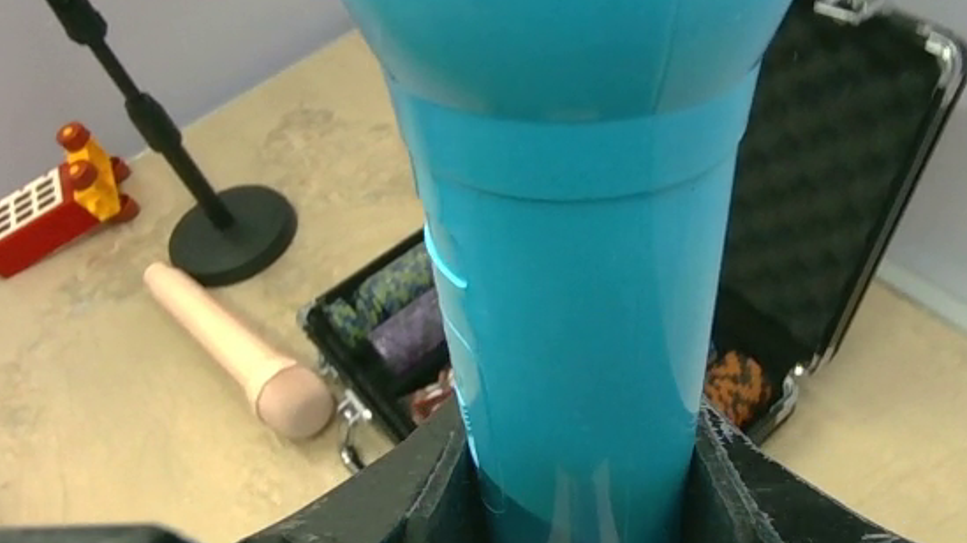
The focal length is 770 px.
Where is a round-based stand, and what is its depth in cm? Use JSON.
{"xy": [217, 254], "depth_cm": 63.4}
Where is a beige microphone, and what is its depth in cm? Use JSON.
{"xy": [289, 395], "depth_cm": 50.6}
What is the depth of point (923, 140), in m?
0.371
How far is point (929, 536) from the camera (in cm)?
43.8
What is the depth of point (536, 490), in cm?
10.1
